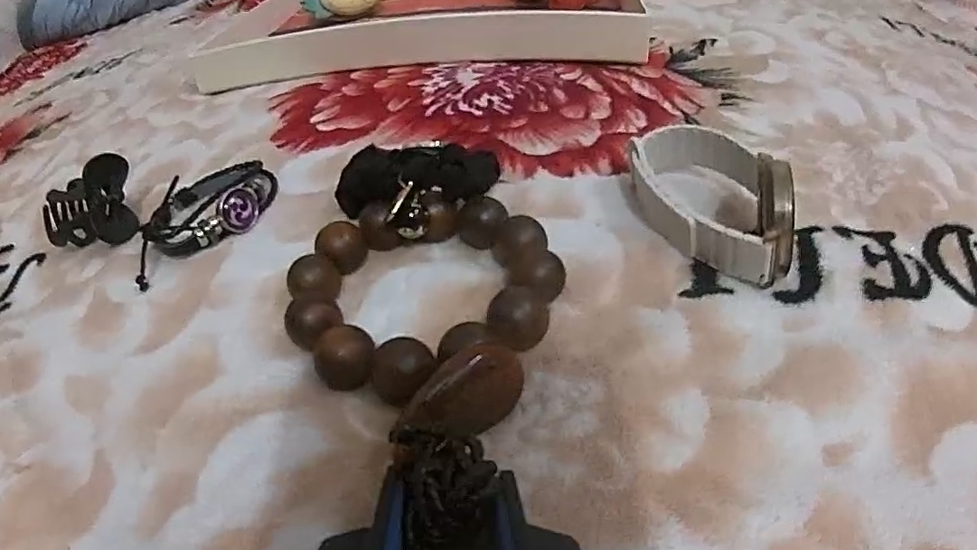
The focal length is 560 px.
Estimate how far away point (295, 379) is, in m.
0.172
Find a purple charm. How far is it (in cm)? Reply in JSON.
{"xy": [240, 213], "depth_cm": 23.2}
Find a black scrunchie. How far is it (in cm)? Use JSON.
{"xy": [376, 172], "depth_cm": 21.1}
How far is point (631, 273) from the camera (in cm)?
18.6
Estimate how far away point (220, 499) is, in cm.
14.1
